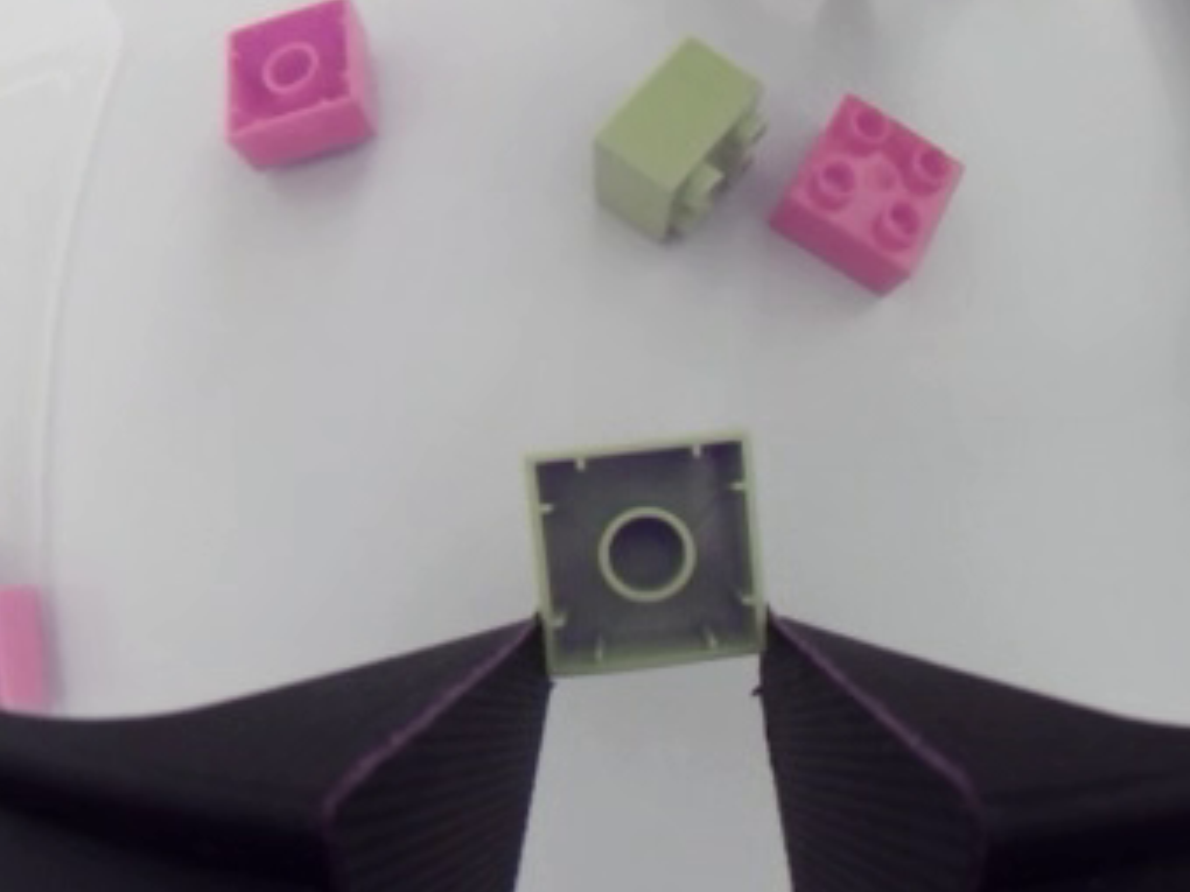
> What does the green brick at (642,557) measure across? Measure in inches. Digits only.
1.1
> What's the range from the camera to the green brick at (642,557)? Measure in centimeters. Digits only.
10.7
